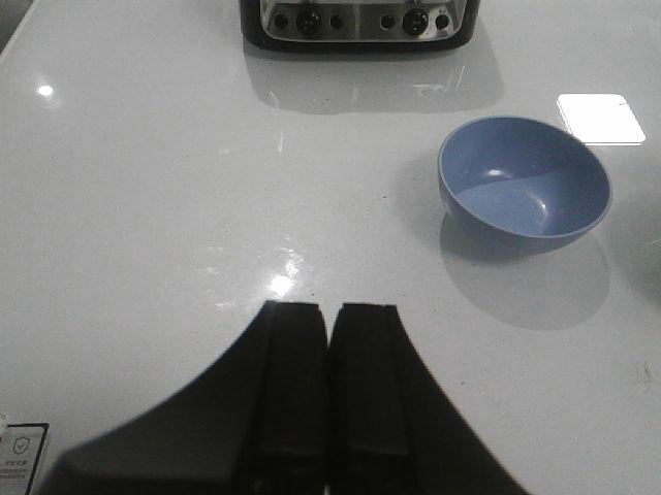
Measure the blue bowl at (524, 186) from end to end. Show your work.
Real size: about 13.4 cm
Opposite edges: (440, 185), (609, 185)
Size in pixels = 609 - 440 = 169 px
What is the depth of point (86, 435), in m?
0.330
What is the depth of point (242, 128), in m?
0.515
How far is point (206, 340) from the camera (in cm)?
37.1
